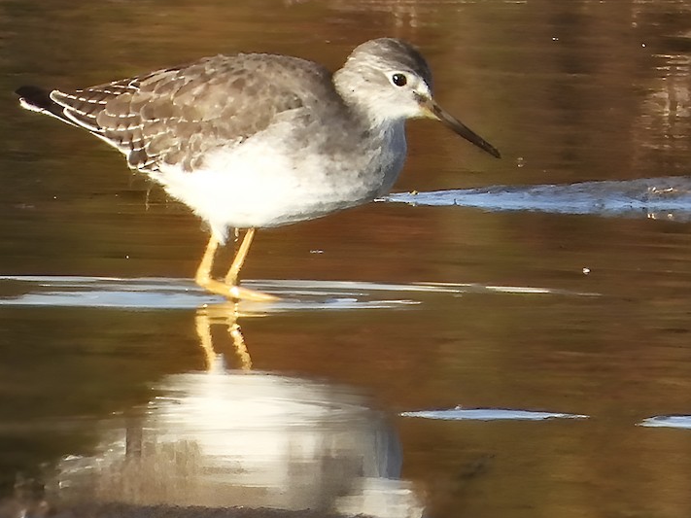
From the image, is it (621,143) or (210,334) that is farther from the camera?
(621,143)

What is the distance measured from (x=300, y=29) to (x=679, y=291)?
31.3 feet

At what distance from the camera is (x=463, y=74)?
18811 mm

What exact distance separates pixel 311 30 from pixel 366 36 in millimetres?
439

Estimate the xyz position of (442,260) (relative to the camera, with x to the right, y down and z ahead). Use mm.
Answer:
(443, 9, 12269)

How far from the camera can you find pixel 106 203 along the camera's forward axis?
545 inches

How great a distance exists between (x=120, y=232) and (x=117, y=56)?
5949 millimetres

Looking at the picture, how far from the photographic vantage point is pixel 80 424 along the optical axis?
347 inches

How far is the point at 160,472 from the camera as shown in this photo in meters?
8.07

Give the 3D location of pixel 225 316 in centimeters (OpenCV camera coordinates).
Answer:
(-49, 23, 1101)

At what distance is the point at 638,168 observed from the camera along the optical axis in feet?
50.0

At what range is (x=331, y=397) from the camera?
927cm

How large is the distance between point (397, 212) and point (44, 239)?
2053mm

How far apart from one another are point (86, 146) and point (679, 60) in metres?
5.84

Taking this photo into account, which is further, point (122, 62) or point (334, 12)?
point (334, 12)

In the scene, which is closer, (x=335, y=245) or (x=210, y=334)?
(x=210, y=334)

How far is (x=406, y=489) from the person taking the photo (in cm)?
797

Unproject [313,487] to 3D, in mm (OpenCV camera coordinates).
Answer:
(-95, 673, 7940)

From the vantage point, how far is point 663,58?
2014 cm

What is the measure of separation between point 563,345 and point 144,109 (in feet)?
8.93

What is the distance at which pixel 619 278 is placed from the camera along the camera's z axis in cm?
1179

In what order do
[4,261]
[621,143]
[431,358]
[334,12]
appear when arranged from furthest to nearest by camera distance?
[334,12] > [621,143] > [4,261] > [431,358]

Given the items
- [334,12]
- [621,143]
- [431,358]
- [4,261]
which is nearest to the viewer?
[431,358]
